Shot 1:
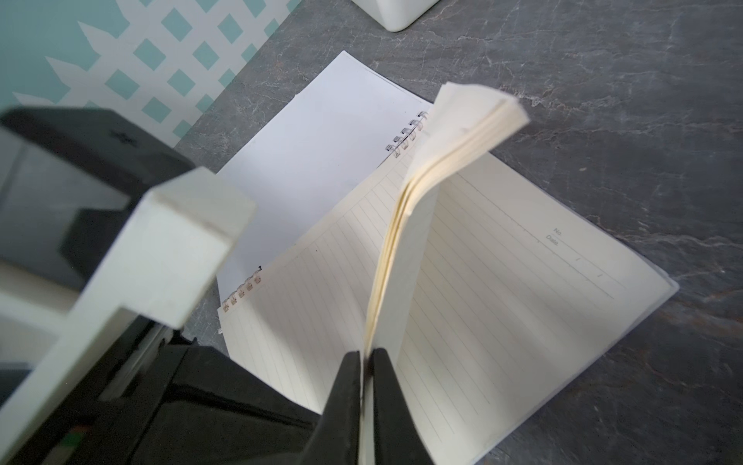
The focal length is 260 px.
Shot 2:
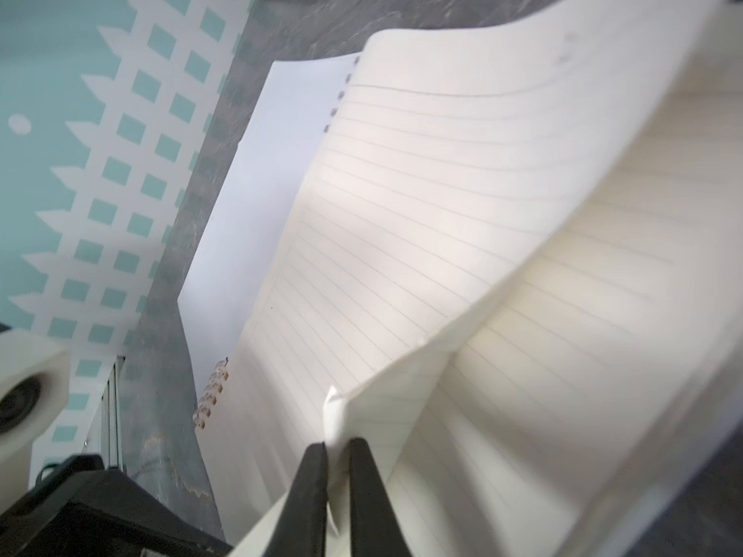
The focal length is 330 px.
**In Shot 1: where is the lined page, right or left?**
right

